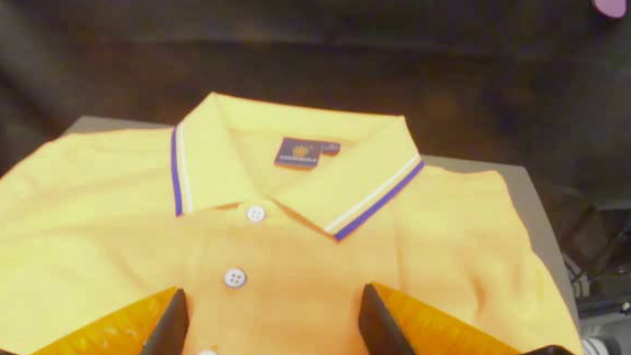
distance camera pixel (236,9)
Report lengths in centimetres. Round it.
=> Looks like 44 cm.
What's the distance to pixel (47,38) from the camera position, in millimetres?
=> About 442 mm from the camera.
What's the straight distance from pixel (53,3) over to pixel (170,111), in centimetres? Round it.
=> That's roughly 31 cm.
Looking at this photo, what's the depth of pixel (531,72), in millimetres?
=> Its depth is about 492 mm.
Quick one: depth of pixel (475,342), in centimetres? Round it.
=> It's about 10 cm away.
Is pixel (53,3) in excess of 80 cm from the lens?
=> No.
